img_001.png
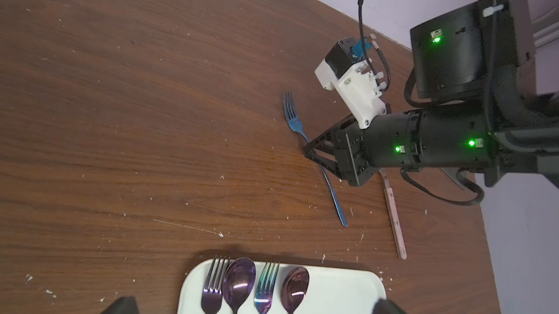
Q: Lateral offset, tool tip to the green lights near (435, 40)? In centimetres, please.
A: right by 15.9 centimetres
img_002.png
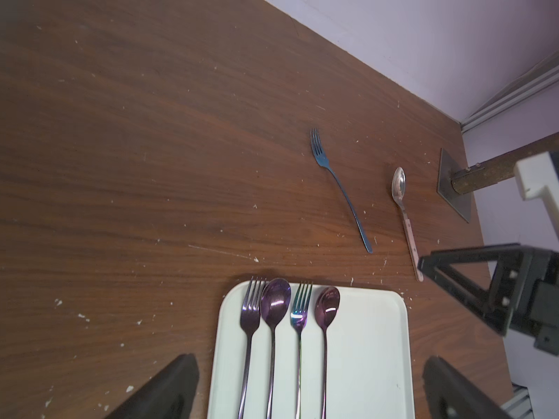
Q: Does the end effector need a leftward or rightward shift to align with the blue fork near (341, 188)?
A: right
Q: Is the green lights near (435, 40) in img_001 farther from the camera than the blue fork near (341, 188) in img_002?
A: no
